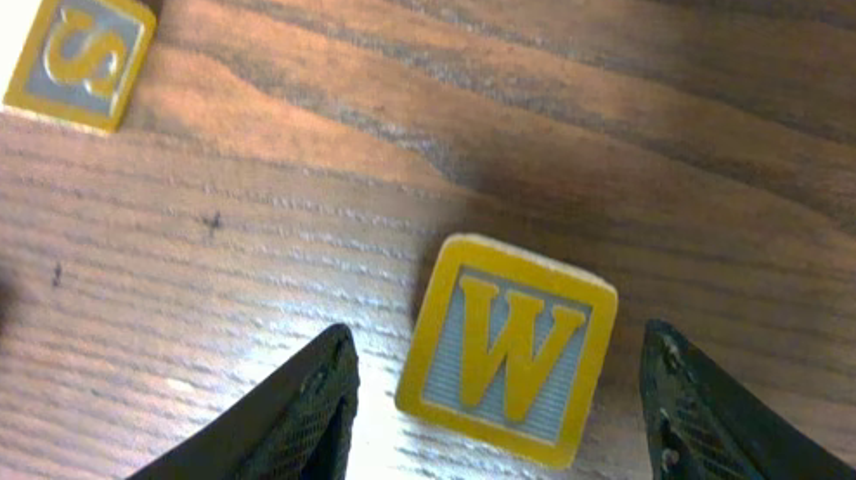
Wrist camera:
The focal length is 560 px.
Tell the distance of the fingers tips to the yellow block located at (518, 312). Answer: 14 mm
